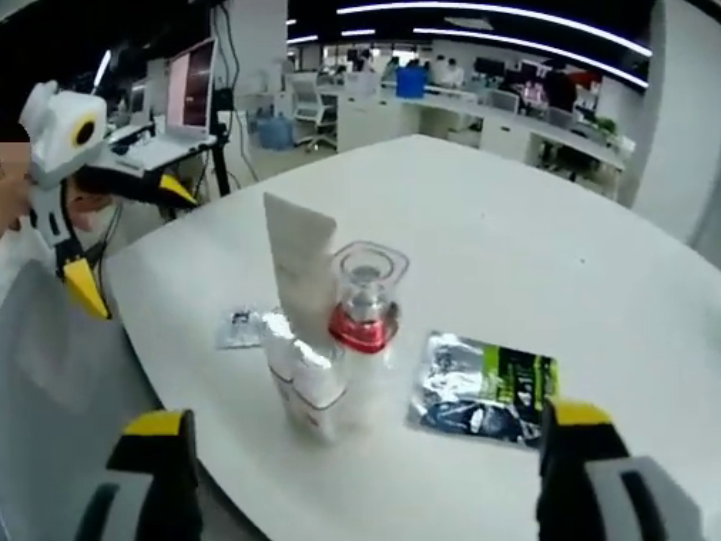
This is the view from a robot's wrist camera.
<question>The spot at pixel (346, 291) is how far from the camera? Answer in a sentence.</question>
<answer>The distance between the lens and the spot at pixel (346, 291) is 0.5 ft.</answer>
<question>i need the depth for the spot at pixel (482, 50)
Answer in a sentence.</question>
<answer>The distance from the camera to the spot at pixel (482, 50) is 11.9 ft.</answer>
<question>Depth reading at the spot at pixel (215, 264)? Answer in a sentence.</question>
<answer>The spot at pixel (215, 264) lies at roughly 1.4 ft from the camera.</answer>
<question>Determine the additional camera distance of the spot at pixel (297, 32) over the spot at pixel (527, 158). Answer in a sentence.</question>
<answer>Measured from the camera, the spot at pixel (297, 32) sits behind the spot at pixel (527, 158) by 7.0 ft.</answer>
